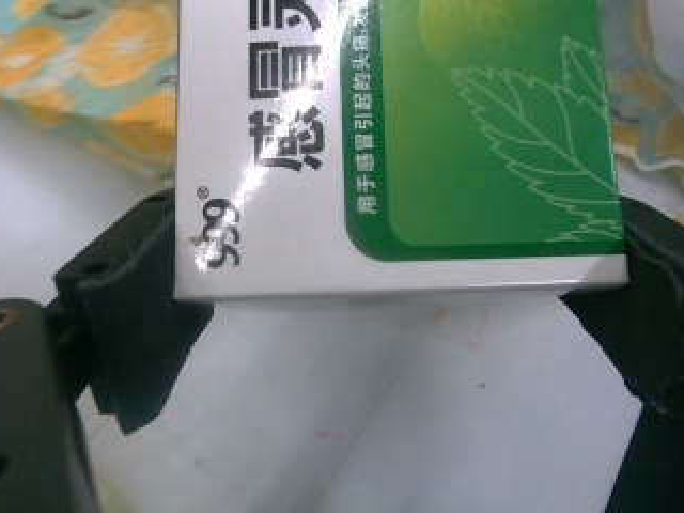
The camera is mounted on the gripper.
What's the distance to the medicine box seen at (407, 140) from the camera position (centimetres)? Digits only. Answer: 7.1
What's the distance from my viewpoint to the point at (289, 56) (centimetres)? Digits only. Answer: 7.5
I'm trying to figure out how much farther back the point at (244, 353) is than the point at (180, 259). Any idea (centimetres)? Digits only. Answer: 14.8
Estimate, in the real 3D scene, the distance from the medicine box seen at (407, 140) to the point at (678, 293). Answer in centimetres. Digits only. Answer: 4.3
